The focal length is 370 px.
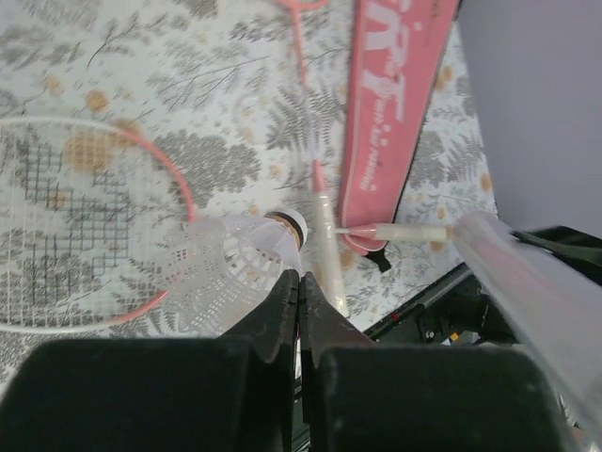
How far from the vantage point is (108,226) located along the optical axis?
36.5 centimetres

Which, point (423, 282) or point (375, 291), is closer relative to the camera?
point (375, 291)

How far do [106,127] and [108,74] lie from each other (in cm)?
5.6

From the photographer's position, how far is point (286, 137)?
19.33 inches

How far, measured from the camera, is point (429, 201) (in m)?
0.663

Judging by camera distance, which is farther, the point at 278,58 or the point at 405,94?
the point at 405,94

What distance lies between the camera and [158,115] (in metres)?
0.397

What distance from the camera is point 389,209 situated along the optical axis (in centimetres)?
58.2

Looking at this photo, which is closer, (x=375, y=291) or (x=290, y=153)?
(x=290, y=153)

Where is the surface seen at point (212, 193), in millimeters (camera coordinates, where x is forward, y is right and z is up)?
(429, -105, 42)

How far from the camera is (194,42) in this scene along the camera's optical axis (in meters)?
0.423

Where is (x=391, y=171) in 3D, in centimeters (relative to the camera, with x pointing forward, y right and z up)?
(58.0, 14.1, 9.1)

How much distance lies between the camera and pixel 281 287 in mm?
118

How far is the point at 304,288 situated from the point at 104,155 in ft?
1.083

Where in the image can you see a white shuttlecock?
[235, 260]

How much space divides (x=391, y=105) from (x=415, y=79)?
0.290 feet

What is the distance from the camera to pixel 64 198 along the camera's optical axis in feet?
1.128

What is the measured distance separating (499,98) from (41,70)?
80.3 cm
